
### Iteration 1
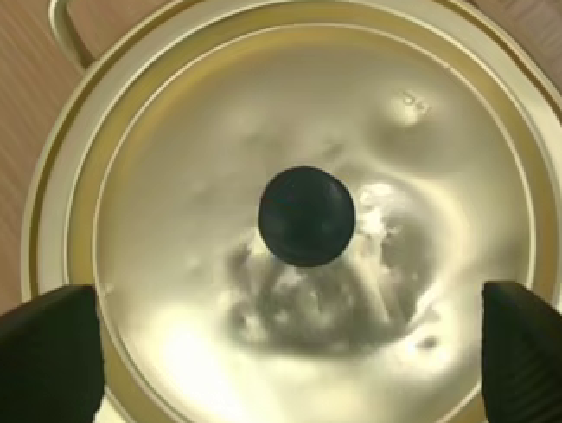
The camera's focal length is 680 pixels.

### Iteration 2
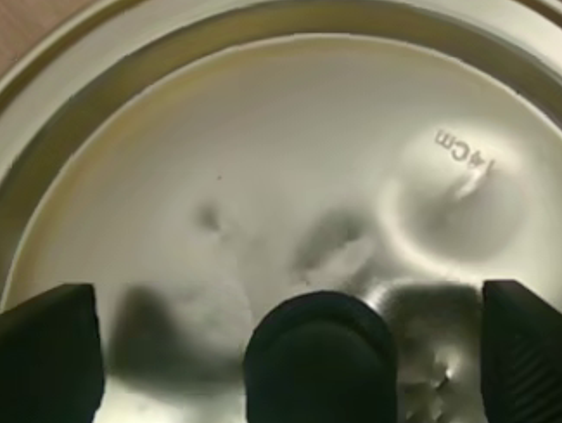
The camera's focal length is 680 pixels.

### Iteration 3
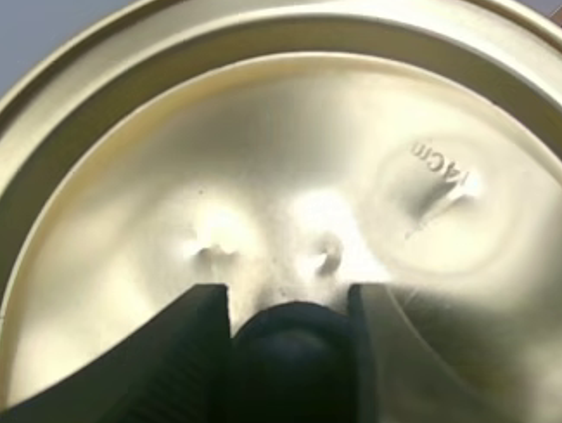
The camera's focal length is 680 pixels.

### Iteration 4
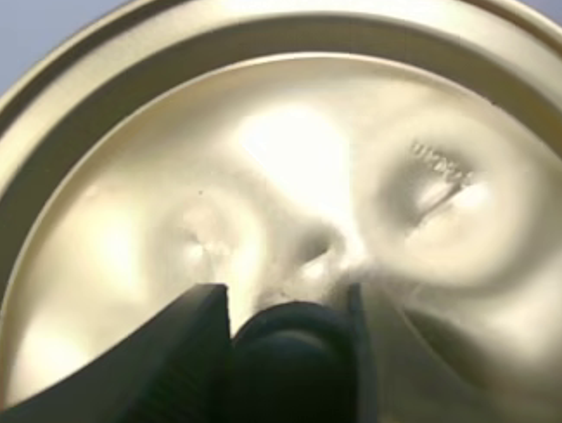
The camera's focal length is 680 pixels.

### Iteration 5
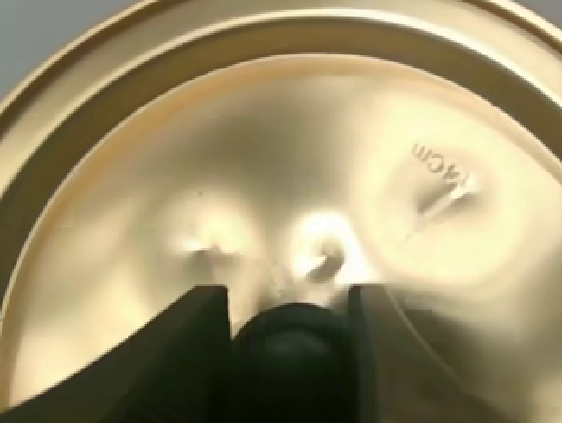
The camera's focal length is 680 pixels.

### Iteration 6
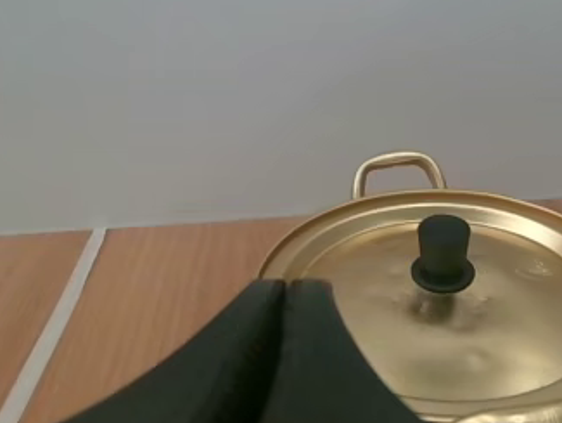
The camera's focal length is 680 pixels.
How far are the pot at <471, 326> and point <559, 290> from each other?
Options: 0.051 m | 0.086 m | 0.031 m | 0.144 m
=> 0.051 m
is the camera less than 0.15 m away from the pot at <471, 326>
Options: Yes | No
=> No
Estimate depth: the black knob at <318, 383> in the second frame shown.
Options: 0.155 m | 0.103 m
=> 0.103 m
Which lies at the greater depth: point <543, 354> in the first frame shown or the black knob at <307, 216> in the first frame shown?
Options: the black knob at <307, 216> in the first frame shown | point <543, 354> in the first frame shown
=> the black knob at <307, 216> in the first frame shown
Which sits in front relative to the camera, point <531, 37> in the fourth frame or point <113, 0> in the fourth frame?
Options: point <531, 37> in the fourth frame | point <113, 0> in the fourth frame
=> point <531, 37> in the fourth frame
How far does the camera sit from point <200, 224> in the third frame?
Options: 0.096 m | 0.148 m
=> 0.148 m
